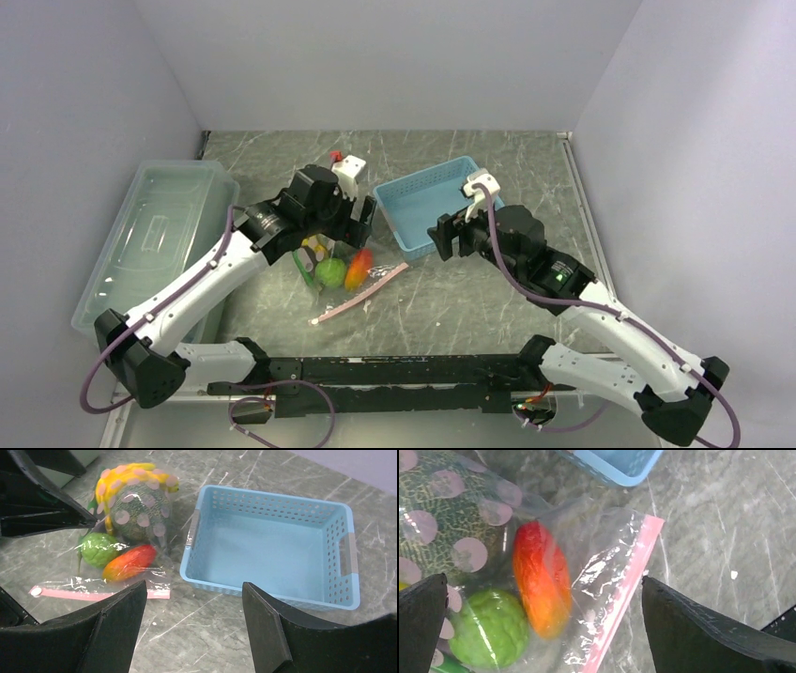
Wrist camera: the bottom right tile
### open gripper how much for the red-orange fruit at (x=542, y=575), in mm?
Looks like 49 mm.

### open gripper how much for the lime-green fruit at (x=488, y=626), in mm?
Looks like 69 mm.

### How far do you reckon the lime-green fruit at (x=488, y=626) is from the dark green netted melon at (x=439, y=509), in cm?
My estimate is 10.5 cm.

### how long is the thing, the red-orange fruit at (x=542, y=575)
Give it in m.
Best guess, 0.107 m.

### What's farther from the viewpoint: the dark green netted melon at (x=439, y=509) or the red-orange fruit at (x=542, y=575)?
The red-orange fruit is further.

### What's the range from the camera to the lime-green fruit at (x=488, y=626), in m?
Around 0.281 m.

